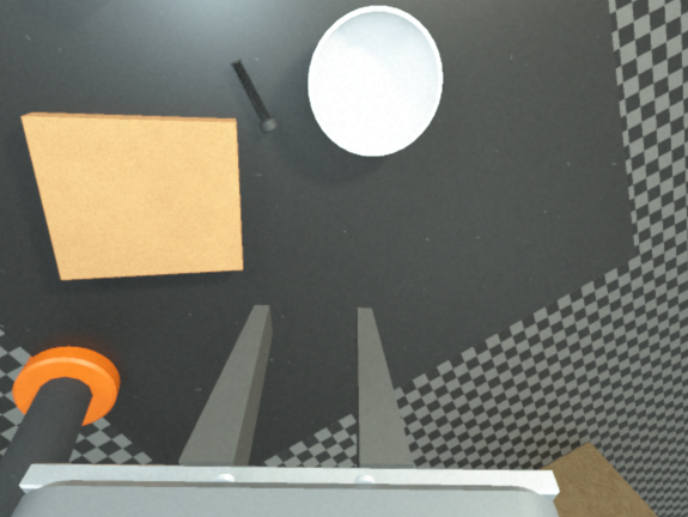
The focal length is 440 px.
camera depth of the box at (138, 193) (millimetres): 376
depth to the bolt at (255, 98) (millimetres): 375
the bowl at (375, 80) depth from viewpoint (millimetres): 400
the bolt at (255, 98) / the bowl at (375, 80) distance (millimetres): 110
